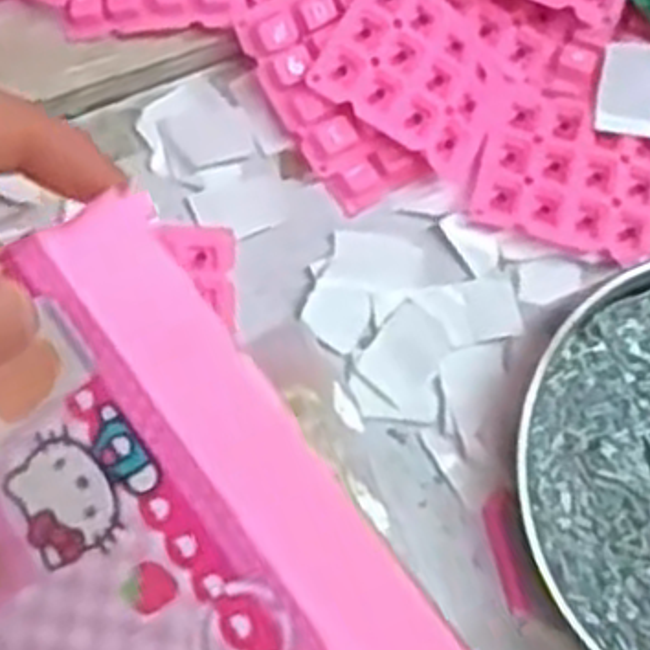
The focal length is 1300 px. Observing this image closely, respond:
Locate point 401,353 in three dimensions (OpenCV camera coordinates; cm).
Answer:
(2.4, 0.9, 40.9)

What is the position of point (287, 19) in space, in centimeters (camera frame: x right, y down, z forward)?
(-1.2, -9.8, 40.7)

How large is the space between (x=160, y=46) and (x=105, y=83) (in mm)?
22

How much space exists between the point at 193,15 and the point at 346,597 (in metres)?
0.23

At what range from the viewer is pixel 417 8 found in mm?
411

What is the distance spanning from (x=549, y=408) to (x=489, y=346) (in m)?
0.03

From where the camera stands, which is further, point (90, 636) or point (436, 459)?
point (436, 459)

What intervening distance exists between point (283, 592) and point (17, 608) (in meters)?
0.05

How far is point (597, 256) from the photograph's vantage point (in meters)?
0.42

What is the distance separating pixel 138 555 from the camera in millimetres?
241

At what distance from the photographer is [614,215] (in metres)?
0.42

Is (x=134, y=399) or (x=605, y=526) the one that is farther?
(x=605, y=526)

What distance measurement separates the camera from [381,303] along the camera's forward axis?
1.353ft

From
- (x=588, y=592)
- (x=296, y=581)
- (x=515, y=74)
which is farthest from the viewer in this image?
(x=515, y=74)

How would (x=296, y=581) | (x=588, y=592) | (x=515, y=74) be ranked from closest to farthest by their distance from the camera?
1. (x=296, y=581)
2. (x=588, y=592)
3. (x=515, y=74)

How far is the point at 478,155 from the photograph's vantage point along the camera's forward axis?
417 mm

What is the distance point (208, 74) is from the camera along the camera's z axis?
0.43m

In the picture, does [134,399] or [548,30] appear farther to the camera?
[548,30]

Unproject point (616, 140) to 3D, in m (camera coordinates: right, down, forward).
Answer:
(0.094, -0.060, 0.419)

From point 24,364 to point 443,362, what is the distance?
0.18 meters

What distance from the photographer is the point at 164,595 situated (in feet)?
0.78

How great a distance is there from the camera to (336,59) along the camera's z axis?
1.323 feet

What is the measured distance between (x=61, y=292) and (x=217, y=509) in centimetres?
5.4
